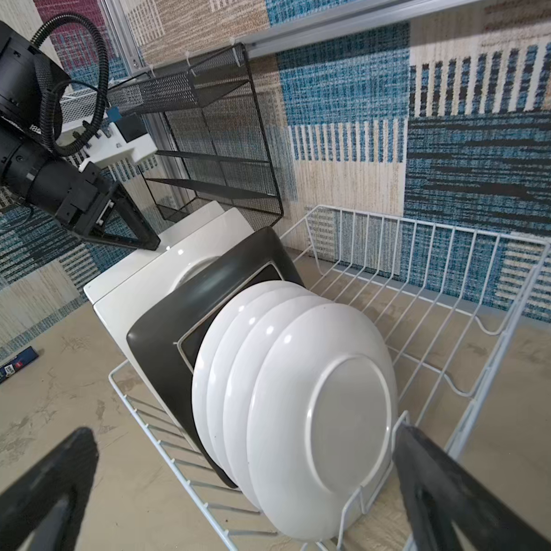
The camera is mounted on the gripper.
Q1. Along the approach direction, how far must the gripper still advance to reach the black plate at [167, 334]? Measure in inches. Digits only.
A1. 6.9

Q2. lateral offset of the black plate from the gripper fingers? Measure in inches.
A2. left by 2.8

